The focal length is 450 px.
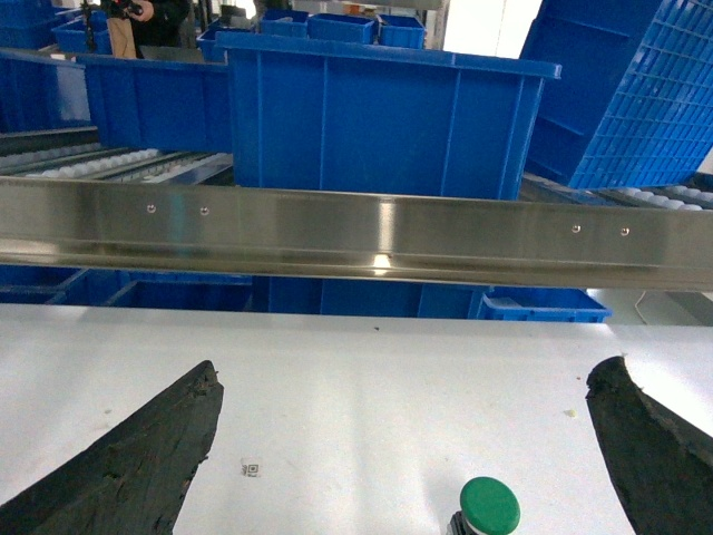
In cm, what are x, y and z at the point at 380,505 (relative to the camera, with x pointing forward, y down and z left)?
(35.9, 18.5, -1.4)

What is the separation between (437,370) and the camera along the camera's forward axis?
500 millimetres

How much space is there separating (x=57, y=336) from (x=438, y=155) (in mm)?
481

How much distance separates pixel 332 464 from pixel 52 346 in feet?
1.16

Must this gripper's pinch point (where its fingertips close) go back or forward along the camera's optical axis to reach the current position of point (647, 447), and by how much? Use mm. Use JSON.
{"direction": "back", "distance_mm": 20}

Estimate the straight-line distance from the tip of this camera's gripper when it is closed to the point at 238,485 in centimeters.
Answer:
32.6

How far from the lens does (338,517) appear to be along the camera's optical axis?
0.35 meters

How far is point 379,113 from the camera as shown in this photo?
0.46 metres

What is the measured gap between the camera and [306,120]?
460 millimetres

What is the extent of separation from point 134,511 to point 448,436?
388 mm

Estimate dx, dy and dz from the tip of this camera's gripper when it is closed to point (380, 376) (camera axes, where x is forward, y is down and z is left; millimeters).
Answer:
(387, 87, -10)

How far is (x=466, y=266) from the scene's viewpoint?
500 millimetres

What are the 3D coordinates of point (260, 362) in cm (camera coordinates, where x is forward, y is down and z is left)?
(49.7, 9.7, 11.4)

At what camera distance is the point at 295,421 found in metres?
0.43

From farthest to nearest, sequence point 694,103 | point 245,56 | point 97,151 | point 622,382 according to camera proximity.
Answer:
point 97,151 > point 694,103 > point 245,56 > point 622,382

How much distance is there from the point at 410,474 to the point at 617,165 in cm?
67.0

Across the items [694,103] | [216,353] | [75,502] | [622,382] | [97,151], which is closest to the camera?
[75,502]

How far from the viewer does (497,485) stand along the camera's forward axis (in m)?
0.29

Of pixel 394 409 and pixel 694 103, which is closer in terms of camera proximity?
pixel 394 409

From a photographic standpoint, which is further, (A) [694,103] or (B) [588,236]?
(A) [694,103]

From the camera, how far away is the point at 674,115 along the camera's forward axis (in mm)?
757

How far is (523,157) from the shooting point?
19.69 inches

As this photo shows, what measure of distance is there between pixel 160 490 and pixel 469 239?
43.6cm

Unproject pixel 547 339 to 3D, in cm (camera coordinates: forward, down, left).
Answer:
(56.4, 8.1, -23.2)

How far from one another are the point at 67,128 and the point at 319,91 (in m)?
0.81

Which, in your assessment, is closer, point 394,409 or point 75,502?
point 75,502

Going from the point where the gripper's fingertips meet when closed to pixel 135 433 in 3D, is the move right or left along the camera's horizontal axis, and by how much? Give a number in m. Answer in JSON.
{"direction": "left", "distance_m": 0.047}
